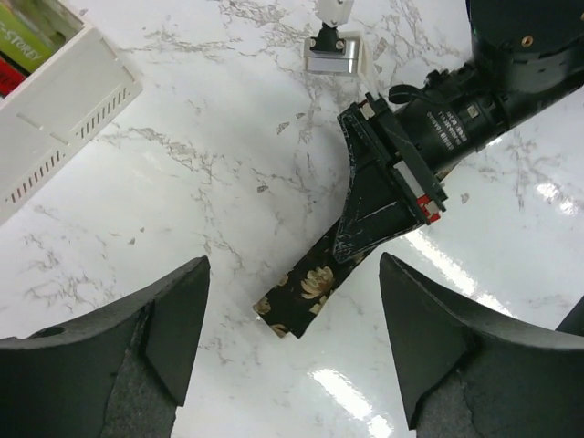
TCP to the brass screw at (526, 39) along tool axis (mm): 82
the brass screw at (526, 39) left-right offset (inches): right 4.1
